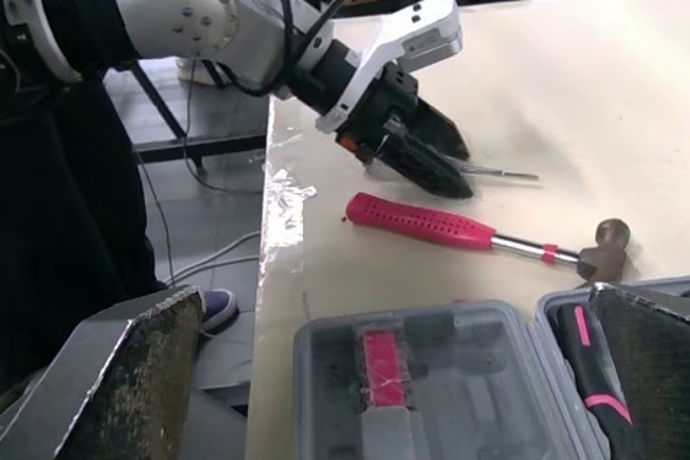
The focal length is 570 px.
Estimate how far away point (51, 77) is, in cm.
33.1
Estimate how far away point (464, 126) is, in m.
0.471
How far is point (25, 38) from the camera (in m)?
0.314
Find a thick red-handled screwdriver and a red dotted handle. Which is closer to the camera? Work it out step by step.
Thick red-handled screwdriver: at (599, 261), depth: about 31.0 cm
Red dotted handle: at (432, 225), depth: about 36.3 cm
Comparison: 31.0 < 36.3
Closer to the camera: thick red-handled screwdriver
